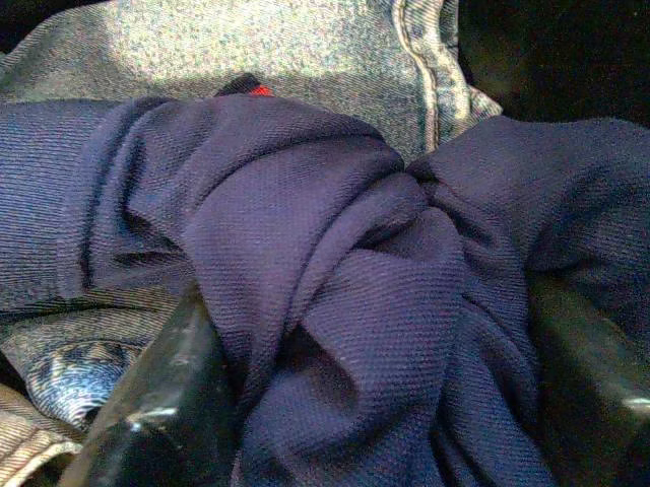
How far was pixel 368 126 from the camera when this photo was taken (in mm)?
85

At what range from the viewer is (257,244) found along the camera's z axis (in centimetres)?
6.6

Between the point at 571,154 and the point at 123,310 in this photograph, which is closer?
the point at 571,154

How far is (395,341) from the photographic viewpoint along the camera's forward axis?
60 mm

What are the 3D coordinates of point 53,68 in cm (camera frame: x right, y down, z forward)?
(-9.2, -5.8, 13.6)

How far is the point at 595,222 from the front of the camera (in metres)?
0.074

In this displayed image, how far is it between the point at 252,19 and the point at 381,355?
0.115 metres

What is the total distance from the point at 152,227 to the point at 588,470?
3.36 inches

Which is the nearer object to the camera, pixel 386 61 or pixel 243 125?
pixel 243 125

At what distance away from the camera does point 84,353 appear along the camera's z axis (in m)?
0.106

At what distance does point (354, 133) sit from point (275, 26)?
6.7cm

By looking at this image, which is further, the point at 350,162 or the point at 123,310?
the point at 123,310

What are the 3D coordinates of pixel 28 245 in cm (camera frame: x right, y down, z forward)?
(-6.0, 0.1, 8.2)

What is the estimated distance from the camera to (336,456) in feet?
0.192

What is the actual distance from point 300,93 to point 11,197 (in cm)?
8.3

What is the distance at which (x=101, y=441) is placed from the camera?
0.174 feet

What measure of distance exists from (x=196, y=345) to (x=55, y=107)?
6.6 centimetres

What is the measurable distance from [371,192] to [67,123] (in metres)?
0.066

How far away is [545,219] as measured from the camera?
0.238ft

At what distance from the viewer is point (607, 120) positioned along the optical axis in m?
0.079

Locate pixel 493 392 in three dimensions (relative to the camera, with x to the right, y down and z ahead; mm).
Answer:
(28, 25, 68)
